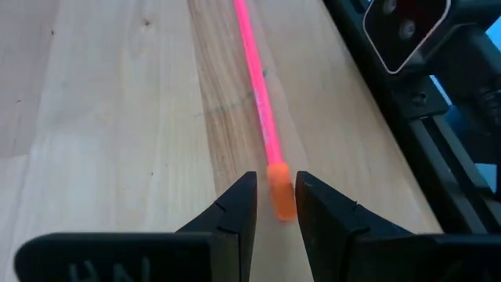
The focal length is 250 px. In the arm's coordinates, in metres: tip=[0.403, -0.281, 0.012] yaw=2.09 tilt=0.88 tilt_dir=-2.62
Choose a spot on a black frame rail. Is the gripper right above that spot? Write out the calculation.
Black frame rail: pixel (438, 157)
Spot straight below the gripper: (275, 193)
Offset right in the image ≈ 0.081 m
Offset up in the image ≈ 0.017 m
Image right, in the arm's axes = (cos(yaw), sin(yaw)) = (cos(2.09), sin(2.09)) = (-0.496, 0.868)
Image up, in the arm's axes = (-sin(yaw), cos(yaw)) = (-0.868, -0.496)
Move = offset right × image right + offset up × image up = 0.081 × (-0.496, 0.868) + 0.017 × (-0.868, -0.496) = (-0.055, 0.062) m
Target = tip + move = (0.403, -0.281) + (-0.055, 0.062) = (0.348, -0.219) m
Length of the move = √((-0.055)² + 0.062²) = 0.083 m
Lined up (within 0.02 m)? 0.083 ≥ 0.02, so no
